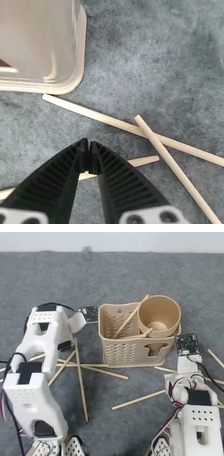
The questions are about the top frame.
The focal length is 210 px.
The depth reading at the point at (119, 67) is 6.0 inches.
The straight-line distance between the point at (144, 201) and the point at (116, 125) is 2.7 inches.
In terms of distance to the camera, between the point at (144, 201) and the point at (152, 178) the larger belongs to the point at (152, 178).
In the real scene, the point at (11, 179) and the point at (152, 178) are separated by 3.8 inches, point to point.
